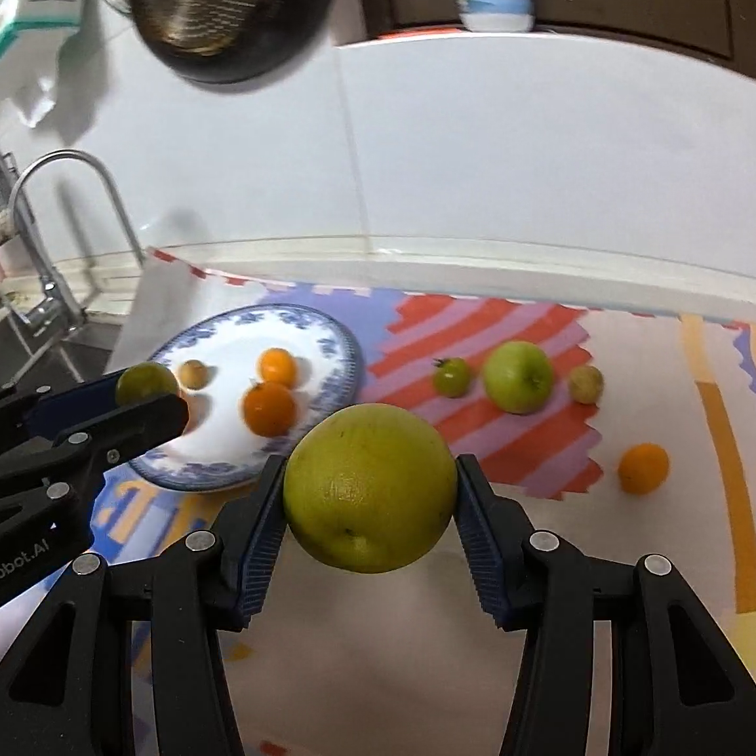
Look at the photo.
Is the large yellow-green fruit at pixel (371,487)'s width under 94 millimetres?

yes

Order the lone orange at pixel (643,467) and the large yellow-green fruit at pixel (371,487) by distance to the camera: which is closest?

The large yellow-green fruit, I think.

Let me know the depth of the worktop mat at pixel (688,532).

The camera is 0.171 metres from the worktop mat at pixel (688,532).

